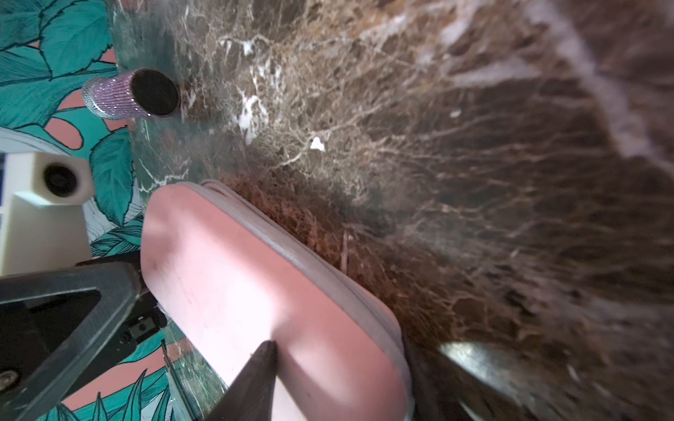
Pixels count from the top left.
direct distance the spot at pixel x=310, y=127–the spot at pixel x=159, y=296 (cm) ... 13.6
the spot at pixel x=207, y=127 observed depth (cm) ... 19.0
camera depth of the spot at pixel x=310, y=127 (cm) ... 11.3
